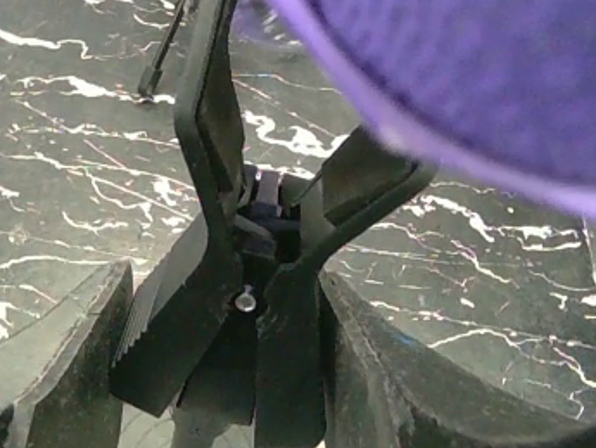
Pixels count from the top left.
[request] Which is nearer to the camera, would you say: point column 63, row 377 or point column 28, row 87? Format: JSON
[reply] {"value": "point column 63, row 377"}
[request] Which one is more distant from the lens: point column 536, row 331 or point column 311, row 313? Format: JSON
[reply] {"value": "point column 536, row 331"}
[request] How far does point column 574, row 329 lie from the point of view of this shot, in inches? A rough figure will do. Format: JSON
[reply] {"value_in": 17}
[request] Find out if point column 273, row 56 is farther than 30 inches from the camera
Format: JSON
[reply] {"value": false}
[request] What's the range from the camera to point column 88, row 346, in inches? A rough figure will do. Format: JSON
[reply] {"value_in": 4}
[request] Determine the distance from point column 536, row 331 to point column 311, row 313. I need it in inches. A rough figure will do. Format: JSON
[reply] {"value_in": 14}
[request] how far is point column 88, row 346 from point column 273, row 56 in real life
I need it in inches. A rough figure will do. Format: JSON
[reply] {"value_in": 18}
